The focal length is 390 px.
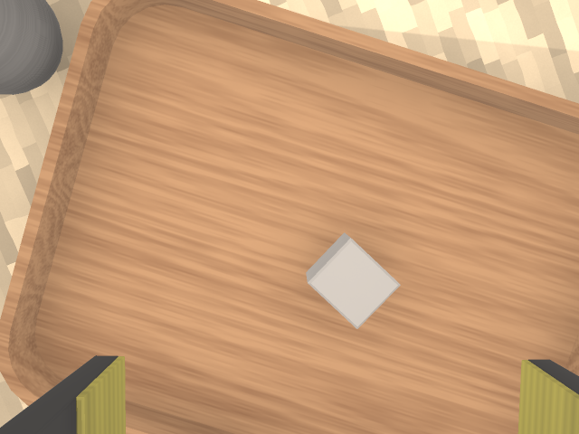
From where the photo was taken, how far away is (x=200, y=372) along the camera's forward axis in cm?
21.6

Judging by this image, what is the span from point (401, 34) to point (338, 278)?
133mm

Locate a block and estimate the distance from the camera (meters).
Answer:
[351, 280], 0.185 meters

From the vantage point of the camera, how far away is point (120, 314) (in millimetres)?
214

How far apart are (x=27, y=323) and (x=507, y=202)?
10.50 inches

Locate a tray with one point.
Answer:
(251, 196)

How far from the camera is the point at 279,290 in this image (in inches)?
8.37

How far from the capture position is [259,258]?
21.2 cm

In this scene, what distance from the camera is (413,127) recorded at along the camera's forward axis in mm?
206

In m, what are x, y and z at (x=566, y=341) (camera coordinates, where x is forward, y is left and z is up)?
(0.213, -0.153, -0.069)

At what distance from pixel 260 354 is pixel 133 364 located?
0.071m

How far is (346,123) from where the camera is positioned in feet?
0.678

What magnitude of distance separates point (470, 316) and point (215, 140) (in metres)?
0.169

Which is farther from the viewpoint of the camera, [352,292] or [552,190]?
[552,190]

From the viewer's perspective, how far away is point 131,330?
215 millimetres

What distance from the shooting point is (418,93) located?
0.205 metres

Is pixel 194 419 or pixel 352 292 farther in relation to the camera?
pixel 194 419

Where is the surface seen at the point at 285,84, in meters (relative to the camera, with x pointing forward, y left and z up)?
(0.206, 0.002, 0.071)
